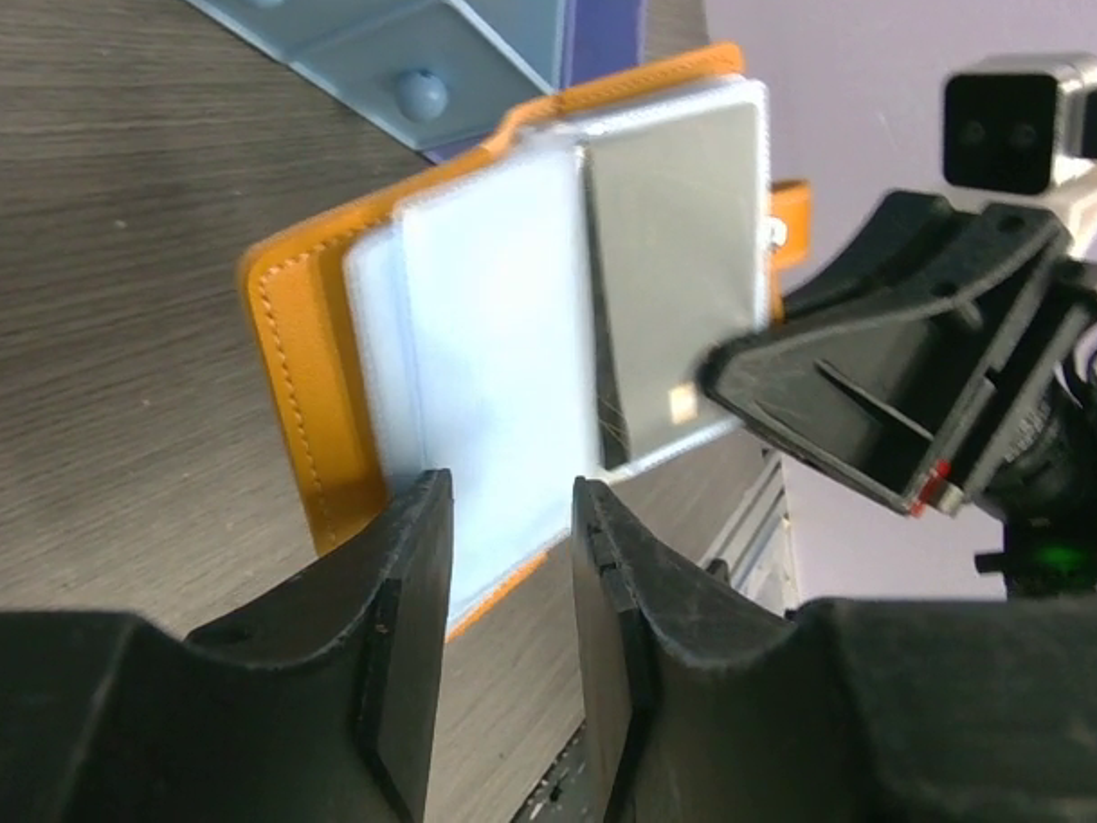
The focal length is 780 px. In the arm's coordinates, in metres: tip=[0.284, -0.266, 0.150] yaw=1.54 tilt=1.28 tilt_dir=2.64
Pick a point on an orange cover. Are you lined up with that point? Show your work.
Orange cover: pixel (290, 265)
Where the gripper would land, going straight down: (116, 495)
Error right in the picture ≈ -0.040 m (measured in the arm's xy plane; from this camera angle, the point appears right of the landing spot)
Error up in the picture ≈ 0.036 m
Picture right, in the arm's axes = (cos(yaw), sin(yaw)) = (cos(1.54), sin(1.54)) = (0.031, 1.000)
Picture up, in the arm's axes = (-sin(yaw), cos(yaw)) = (-1.000, 0.031)
Move = error right × picture right + error up × picture up = -0.040 × (0.031, 1.000) + 0.036 × (-1.000, 0.031) = (-0.037, -0.039) m
New position = tip + move = (0.284, -0.266) + (-0.037, -0.039) = (0.247, -0.305) m
Length of the move = √((-0.037)² + (-0.039)²) = 0.054 m
Lined up (within 0.02 m)? 0.054 ≥ 0.02, so no
